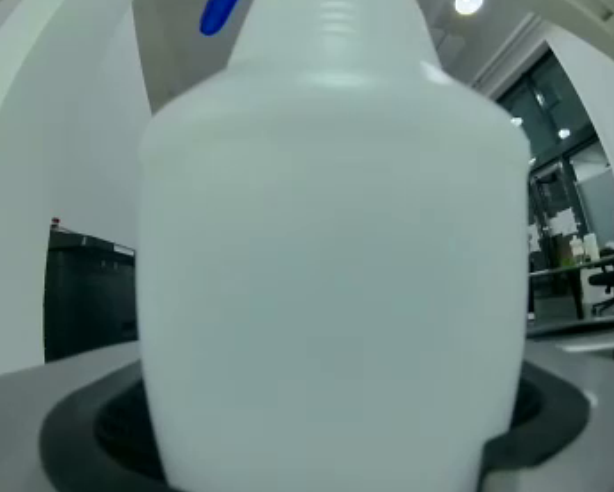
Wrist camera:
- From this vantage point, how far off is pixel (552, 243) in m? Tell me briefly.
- The camera is 3.85 metres from pixel (552, 243).
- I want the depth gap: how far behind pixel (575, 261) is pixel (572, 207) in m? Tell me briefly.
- Close to 1.99 metres.
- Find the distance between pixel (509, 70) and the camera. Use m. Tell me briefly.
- I'd estimate 3.70 metres.
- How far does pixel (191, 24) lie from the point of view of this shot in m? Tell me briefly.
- Estimated at 3.83 metres.
